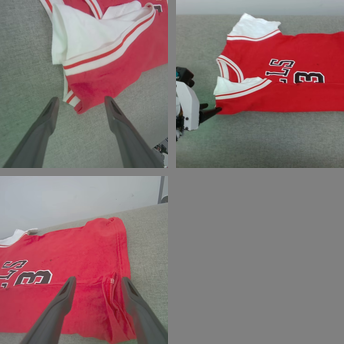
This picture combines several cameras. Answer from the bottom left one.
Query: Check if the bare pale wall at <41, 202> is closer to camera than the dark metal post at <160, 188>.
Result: no
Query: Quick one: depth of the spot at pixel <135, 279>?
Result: 169 mm
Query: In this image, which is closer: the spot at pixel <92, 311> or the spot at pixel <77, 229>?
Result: the spot at pixel <92, 311>
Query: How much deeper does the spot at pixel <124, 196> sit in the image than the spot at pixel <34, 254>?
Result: 147 mm
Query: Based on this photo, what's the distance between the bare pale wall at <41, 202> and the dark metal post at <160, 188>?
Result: 486 mm
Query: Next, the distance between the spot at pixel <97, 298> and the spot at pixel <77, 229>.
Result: 189 mm
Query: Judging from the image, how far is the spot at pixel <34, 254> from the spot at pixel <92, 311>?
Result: 199 mm
